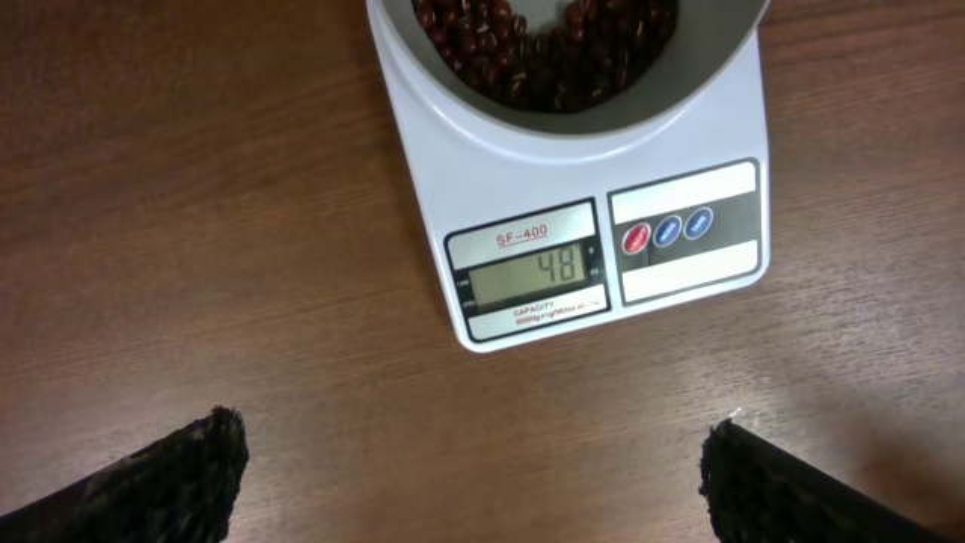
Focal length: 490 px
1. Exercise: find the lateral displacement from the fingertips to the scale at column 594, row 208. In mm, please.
right 49 mm
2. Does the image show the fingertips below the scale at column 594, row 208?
yes
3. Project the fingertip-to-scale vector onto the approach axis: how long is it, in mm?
approximately 134 mm
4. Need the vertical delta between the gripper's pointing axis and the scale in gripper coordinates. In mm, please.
up 3 mm
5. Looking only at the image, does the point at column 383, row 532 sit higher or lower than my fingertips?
lower
